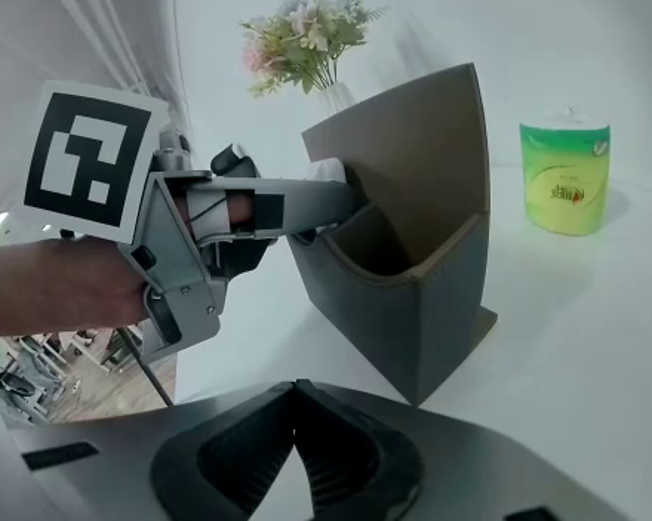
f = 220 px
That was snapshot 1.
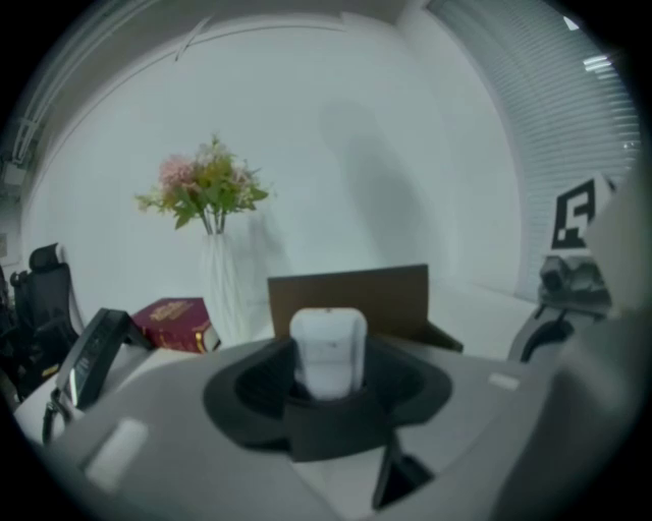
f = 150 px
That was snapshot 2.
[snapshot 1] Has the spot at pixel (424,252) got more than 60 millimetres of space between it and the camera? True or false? true
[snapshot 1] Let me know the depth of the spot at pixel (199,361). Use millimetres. 242
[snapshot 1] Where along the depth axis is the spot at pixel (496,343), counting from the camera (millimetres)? 136
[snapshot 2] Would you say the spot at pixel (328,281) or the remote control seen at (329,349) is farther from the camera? spot at pixel (328,281)
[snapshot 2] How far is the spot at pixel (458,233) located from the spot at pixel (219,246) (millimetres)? 792
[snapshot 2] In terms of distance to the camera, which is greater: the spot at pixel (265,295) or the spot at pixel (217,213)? spot at pixel (265,295)
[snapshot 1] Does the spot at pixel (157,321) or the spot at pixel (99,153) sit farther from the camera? spot at pixel (157,321)
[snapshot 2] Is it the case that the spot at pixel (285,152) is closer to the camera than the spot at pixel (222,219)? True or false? false
